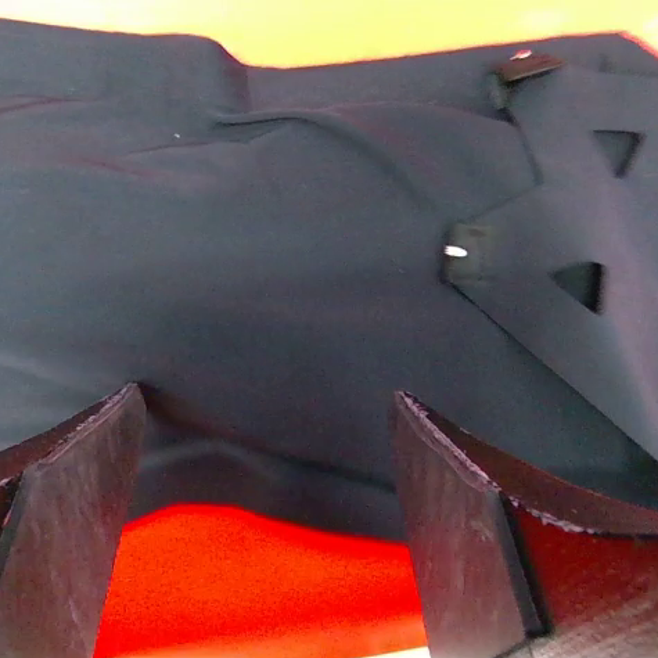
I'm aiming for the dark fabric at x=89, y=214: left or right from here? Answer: Left
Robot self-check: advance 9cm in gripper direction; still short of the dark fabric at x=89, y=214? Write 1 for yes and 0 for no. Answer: 0
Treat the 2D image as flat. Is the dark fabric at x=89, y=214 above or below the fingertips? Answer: Above
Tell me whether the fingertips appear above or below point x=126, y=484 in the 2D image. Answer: Above
